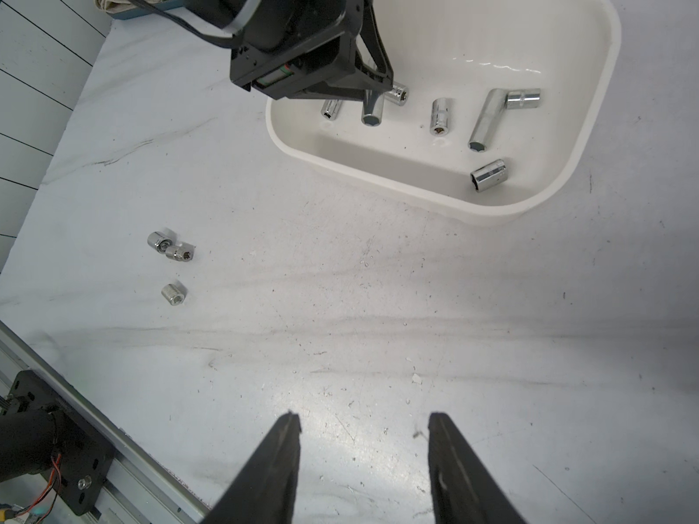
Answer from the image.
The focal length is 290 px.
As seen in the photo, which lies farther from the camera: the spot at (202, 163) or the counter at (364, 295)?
spot at (202, 163)
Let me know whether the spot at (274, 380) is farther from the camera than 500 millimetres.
No
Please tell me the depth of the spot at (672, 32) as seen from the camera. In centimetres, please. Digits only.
22.1
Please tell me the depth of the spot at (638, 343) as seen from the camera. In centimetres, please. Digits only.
19.5
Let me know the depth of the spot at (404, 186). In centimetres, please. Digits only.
20.6
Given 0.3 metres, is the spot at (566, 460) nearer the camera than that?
Yes
